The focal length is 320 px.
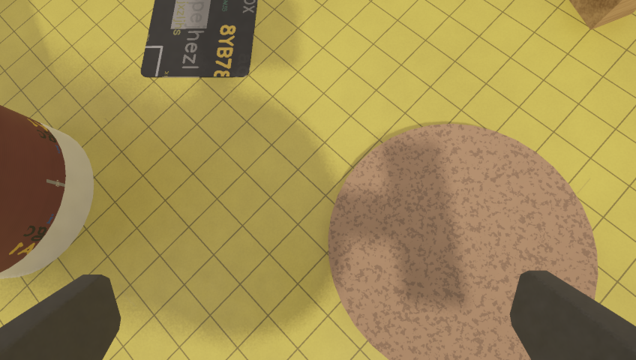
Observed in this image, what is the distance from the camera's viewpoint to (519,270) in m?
0.117

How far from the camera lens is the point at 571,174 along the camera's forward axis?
0.127 metres

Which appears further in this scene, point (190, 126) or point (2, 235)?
point (190, 126)

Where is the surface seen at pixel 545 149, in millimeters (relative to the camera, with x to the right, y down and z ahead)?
(91, -12, 130)

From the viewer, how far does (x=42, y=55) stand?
0.543ft

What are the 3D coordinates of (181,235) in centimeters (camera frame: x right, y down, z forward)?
(-5.8, 2.4, 13.7)

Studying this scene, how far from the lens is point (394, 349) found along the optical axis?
11.5 cm

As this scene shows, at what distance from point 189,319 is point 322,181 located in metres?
0.076

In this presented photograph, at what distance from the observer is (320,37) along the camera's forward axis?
15.2 centimetres

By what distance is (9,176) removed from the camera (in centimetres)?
10.9

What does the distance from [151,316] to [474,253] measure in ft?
0.420

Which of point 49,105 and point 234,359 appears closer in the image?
point 234,359

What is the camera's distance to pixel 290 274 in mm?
129

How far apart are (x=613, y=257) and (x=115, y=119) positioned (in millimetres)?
214

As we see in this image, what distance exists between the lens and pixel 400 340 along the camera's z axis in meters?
0.116

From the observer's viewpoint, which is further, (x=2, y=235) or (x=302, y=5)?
(x=302, y=5)

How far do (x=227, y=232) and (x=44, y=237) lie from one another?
2.75 inches
